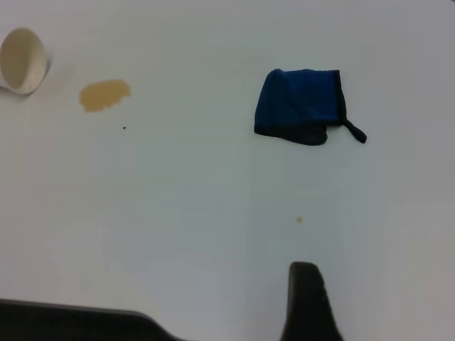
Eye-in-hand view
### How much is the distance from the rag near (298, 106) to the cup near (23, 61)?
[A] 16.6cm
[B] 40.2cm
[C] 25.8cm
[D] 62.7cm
B

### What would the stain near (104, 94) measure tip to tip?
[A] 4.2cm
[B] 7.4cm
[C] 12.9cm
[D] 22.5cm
B

